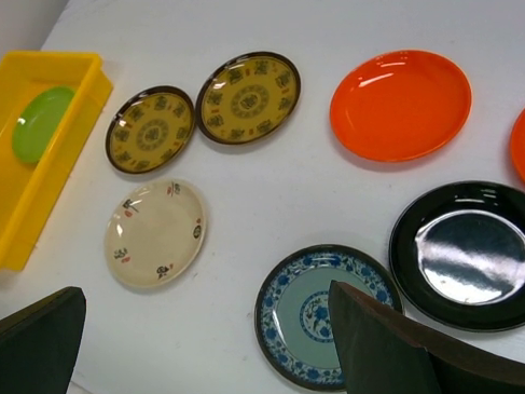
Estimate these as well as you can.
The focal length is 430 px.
The distance separating the black plate located at (475, 248) and the glossy round orange plate located at (402, 105) is roughly 18.9 centimeters.
Between the cream plate located at (155, 230) and the black plate located at (475, 248), the one that comes first in depth is the black plate.
From where the picture was taken, the glossy round orange plate located at (402, 105) is about 49.5 centimeters away.
Edge to edge, the glossy round orange plate located at (402, 105) spans 15.0 centimeters.
